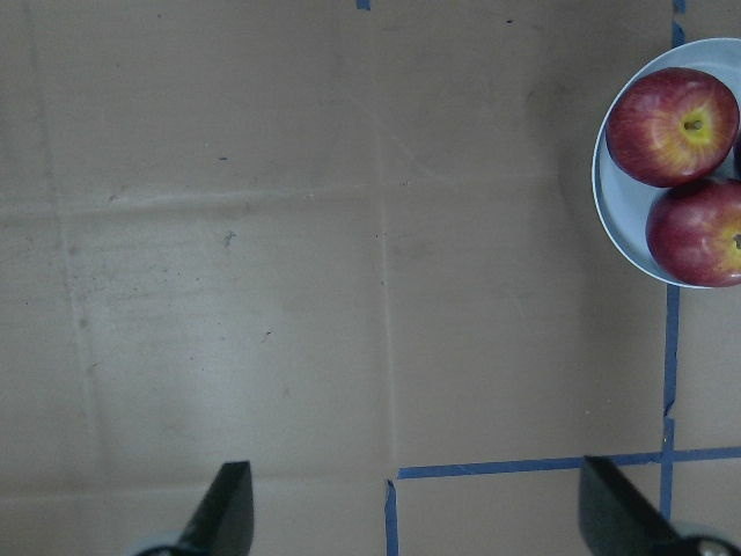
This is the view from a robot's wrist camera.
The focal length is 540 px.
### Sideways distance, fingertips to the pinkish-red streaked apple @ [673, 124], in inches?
right 7.0

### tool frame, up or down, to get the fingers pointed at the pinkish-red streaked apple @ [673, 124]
up

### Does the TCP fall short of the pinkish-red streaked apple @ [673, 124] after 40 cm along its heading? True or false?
false

